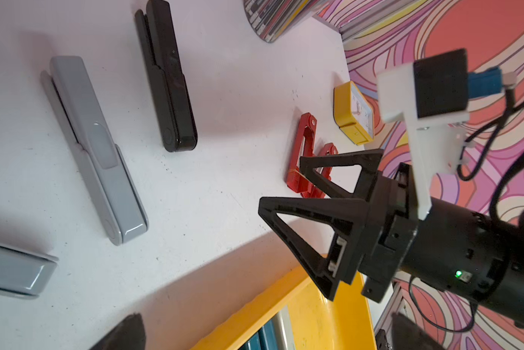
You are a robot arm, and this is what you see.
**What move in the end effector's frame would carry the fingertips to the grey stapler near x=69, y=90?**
5.7 inches left, 2.4 inches up, 5.4 inches forward

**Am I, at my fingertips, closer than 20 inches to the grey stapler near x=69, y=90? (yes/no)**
Yes

